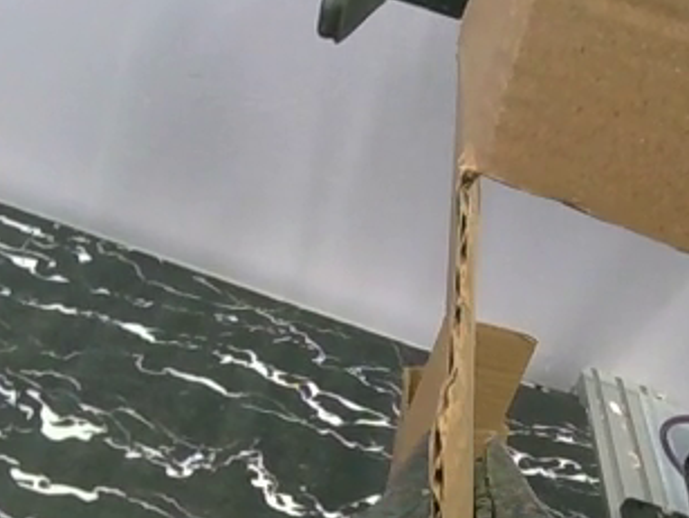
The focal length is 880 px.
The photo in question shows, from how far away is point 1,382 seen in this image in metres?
0.62

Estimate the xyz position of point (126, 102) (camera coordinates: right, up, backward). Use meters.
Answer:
(-0.181, 0.131, -0.796)

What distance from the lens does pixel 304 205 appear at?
814 mm

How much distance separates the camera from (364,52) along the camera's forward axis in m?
0.75

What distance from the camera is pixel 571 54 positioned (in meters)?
0.11

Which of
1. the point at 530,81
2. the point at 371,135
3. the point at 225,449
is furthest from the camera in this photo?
the point at 371,135

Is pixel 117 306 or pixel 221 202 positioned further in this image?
pixel 221 202

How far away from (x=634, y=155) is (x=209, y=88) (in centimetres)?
69.8

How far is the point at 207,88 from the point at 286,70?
0.07 m

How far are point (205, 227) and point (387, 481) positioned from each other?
1.022 feet

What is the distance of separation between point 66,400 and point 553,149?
1.850ft

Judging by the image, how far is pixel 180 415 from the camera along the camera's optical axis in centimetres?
64.2

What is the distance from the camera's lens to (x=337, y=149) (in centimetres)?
78.8

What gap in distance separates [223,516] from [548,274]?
16.05 inches

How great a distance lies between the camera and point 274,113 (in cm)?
78.2

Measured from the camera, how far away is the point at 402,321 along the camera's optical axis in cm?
84.0

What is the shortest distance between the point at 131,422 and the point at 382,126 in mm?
327

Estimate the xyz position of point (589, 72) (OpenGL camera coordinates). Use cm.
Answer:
(3.0, 2.3, -10.8)

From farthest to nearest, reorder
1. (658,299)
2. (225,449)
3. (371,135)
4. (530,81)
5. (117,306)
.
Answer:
(658,299) > (371,135) > (117,306) > (225,449) > (530,81)

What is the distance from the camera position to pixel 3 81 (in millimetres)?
806

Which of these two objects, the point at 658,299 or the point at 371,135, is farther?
the point at 658,299

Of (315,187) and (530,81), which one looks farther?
(315,187)

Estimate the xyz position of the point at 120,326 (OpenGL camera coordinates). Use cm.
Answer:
(-17.1, -5.3, -70.8)
